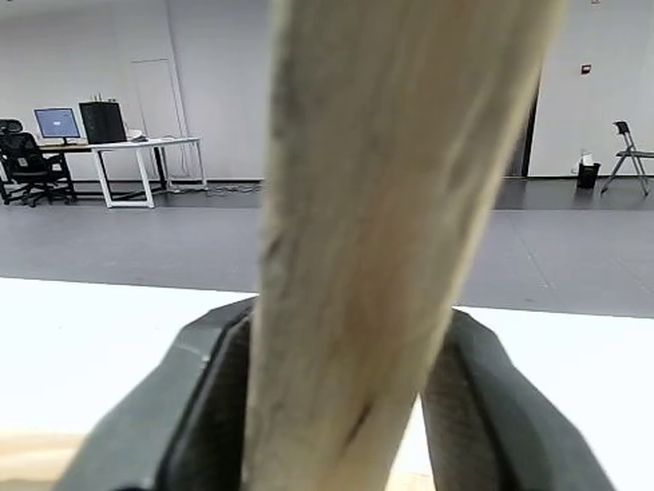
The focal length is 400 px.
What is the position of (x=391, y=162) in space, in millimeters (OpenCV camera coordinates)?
(8, -10, 52)

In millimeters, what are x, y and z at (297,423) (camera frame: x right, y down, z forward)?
(-5, 29, 64)

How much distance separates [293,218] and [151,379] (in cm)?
3.3

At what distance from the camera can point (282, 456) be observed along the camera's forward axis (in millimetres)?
65

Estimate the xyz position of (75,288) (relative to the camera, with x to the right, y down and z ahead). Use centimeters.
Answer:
(-30.7, 5.4, 50.6)

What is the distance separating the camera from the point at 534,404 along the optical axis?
0.06 metres

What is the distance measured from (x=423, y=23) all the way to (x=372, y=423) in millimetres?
57

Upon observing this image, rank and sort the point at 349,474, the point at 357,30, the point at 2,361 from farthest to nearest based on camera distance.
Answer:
the point at 2,361 → the point at 349,474 → the point at 357,30

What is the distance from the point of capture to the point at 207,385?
0.06m

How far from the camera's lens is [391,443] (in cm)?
6.8

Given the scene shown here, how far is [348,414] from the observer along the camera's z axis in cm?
6.4

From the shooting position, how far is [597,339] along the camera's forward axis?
1.077ft

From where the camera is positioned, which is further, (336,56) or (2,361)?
(2,361)

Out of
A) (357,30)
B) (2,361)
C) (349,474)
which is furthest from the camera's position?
(2,361)

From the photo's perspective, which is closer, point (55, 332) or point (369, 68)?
point (369, 68)

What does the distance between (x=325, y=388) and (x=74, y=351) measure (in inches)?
15.10

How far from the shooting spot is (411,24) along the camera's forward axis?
0.05m

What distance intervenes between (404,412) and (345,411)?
1.1 cm

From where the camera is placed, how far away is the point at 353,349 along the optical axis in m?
0.06

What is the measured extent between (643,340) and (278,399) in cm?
38.0

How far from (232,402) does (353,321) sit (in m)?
0.03

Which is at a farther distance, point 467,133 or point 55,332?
point 55,332

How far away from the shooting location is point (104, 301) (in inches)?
18.17
